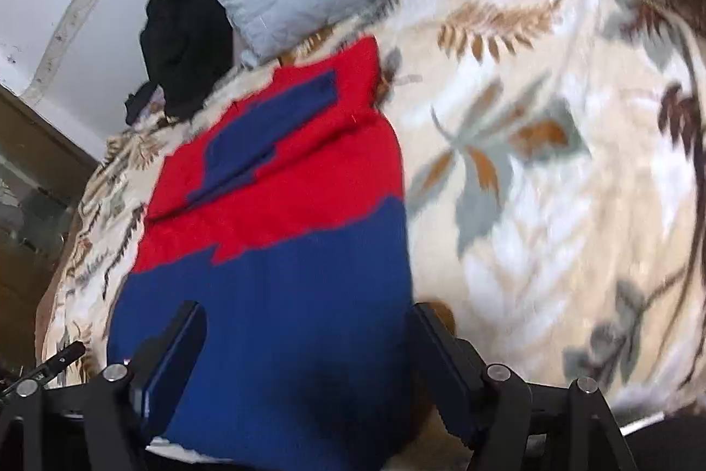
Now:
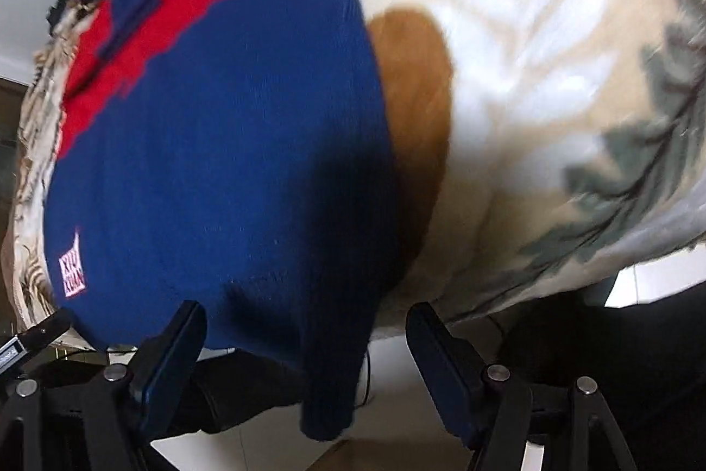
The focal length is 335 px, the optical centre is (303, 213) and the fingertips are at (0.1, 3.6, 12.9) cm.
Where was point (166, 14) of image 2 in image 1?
[260, 200]
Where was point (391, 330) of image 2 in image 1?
[394, 469]
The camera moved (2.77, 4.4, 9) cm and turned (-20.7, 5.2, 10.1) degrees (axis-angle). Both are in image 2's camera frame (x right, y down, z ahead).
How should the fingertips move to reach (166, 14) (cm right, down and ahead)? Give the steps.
Same point in image 1: (260, 200)
Lens distortion: too large to triangulate
Depth: about 22.7 cm
Right of the camera: about -11.5 cm
Down from the camera: about -16.7 cm
From the fingertips = (right, down, depth) - fingertips = (-11.5, -16.7, 22.7) - (0.1, 3.6, 12.9) = (-11.6, -20.3, 9.8) cm
Would the fingertips close on that exact spot? no
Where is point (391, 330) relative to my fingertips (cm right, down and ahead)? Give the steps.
Same point in image 1: (394, 469)
Lens distortion: too large to triangulate
Depth: about 13.2 cm
Right of the camera: about 3.7 cm
Down from the camera: about 4.9 cm
From the fingertips = (right, down, depth) - fingertips = (3.7, 4.9, 13.2) - (0.1, 3.6, 12.9) = (3.6, 1.3, 0.3) cm
Would the fingertips close on that exact spot? maybe
